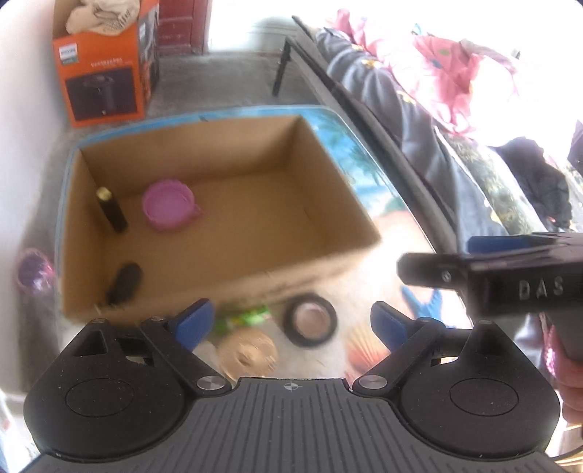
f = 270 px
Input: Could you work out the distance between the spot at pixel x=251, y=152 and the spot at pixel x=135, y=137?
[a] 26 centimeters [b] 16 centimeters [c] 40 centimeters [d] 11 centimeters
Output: [b]
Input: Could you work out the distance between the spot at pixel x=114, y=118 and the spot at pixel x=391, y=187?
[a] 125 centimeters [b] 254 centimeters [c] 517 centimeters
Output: [a]
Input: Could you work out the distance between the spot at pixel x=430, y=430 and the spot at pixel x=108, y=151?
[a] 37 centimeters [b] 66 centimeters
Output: [a]
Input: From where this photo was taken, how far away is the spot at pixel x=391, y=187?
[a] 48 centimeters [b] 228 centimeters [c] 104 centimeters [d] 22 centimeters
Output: [a]
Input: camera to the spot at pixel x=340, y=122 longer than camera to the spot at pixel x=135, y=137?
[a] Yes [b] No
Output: [a]
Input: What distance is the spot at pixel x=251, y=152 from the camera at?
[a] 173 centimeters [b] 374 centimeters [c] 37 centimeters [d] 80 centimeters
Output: [c]
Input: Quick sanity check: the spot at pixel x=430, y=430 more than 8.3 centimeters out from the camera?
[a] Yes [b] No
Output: [b]
